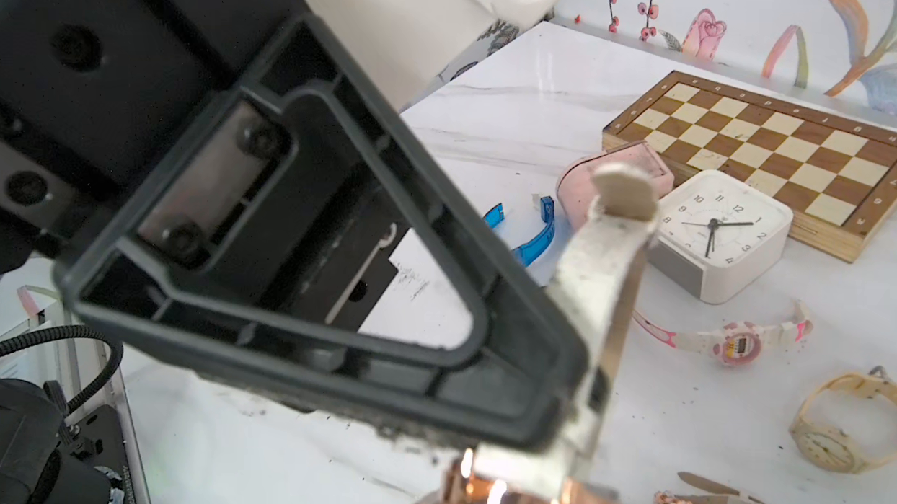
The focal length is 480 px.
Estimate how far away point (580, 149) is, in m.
0.540
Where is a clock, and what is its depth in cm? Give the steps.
Position in the image: (722, 226)
Edges: (688, 290), (744, 183)
Apparent span = √((744 − 688)² + (290 − 183)²) = 121 px
True span ≈ 9.9 cm
Distance from the camera = focal length × true span / apparent span = 480 × 9.9 / 121 = 39.3 cm
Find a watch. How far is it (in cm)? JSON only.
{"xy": [823, 442], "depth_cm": 29.9}
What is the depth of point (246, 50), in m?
0.079
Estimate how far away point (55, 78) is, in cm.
7.0
